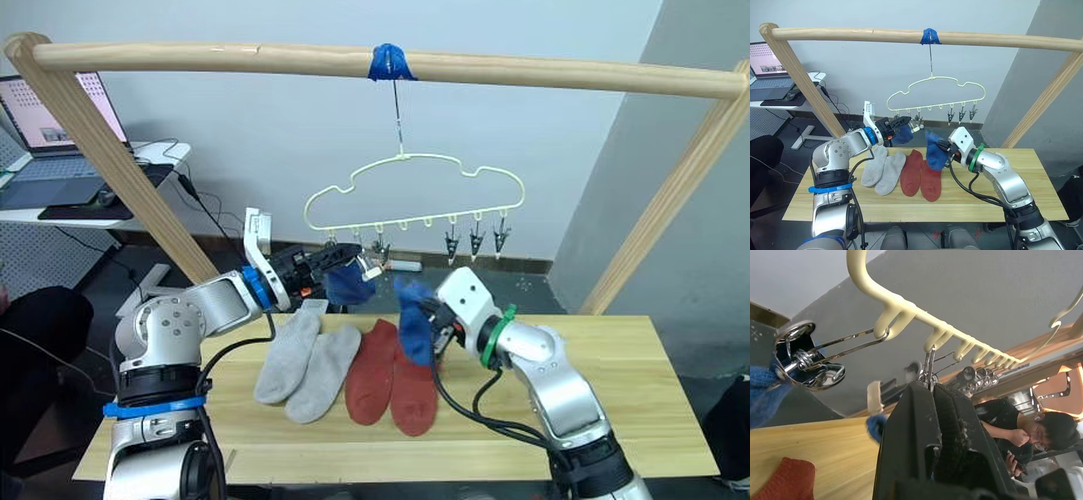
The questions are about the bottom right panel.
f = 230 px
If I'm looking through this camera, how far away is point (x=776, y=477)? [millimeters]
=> Estimated at 298 mm.
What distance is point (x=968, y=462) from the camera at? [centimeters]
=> Looks like 6.4 cm.
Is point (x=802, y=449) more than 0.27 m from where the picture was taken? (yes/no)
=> yes
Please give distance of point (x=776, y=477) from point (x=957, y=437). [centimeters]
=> Just about 32.9 cm.
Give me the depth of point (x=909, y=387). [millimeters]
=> Estimated at 81 mm.
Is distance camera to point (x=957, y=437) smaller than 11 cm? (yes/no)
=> yes
